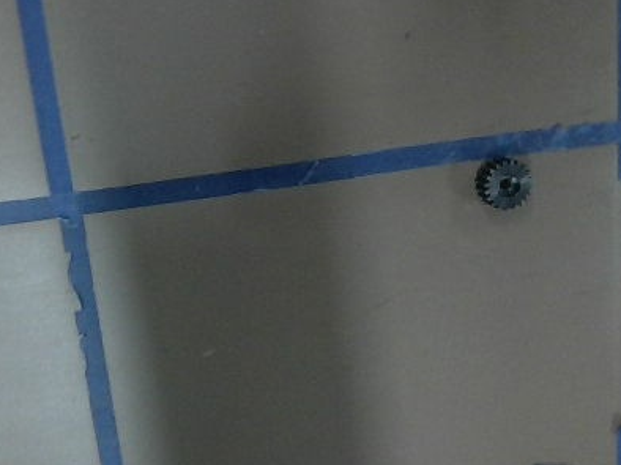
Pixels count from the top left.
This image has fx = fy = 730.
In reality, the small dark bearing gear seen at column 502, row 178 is 2.3 centimeters wide.
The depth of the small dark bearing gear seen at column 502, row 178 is 30.8 centimeters.
